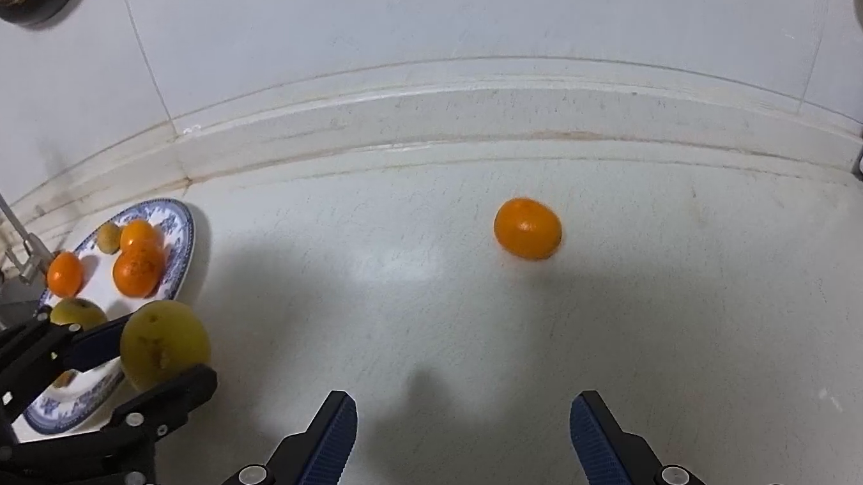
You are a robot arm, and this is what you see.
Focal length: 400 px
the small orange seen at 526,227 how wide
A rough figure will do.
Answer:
To grasp the small orange seen at 526,227, the gripper must open about 35 millimeters.
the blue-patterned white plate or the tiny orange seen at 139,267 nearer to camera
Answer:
Measured from the camera, the closer of the blue-patterned white plate and the tiny orange seen at 139,267 is the tiny orange.
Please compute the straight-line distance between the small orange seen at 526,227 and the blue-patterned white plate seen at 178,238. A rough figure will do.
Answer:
The direct distance between the small orange seen at 526,227 and the blue-patterned white plate seen at 178,238 works out to 234 millimeters.
